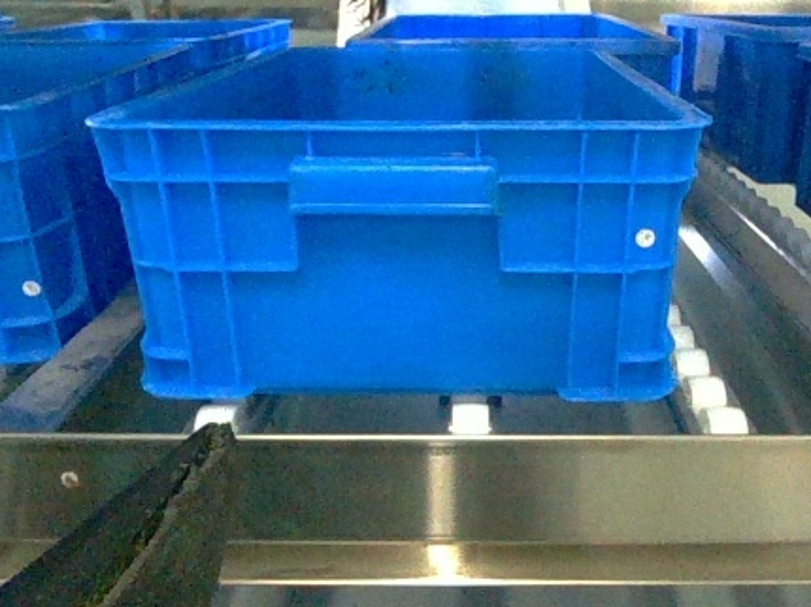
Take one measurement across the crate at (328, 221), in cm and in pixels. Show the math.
Real span: about 29.2 cm
Edge pixels: (126, 220), (677, 223)
Span in pixels = sqrt((677 - 126)^2 + (223 - 220)^2) = 551 px
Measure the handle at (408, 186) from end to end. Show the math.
Real span: about 10.1 cm
Edge pixels: (291, 186), (495, 186)
Span in pixels = 495 - 291 = 204 px
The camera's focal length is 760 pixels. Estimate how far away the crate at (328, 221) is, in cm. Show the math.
Depth = focal length * real span / span in pixels = 760 * 29.2 / 551 = 40.3 cm
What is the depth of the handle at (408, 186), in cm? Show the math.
Depth = focal length * real span / span in pixels = 760 * 10.1 / 204 = 37.6 cm
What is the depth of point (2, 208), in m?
0.44
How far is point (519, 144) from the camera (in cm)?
37.9
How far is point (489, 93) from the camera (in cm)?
78.9
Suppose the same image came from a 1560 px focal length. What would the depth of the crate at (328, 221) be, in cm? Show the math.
Depth = focal length * real span / span in pixels = 1560 * 29.2 / 551 = 82.7 cm
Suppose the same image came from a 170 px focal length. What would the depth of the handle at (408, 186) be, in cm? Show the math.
Depth = focal length * real span / span in pixels = 170 * 10.1 / 204 = 8.4 cm
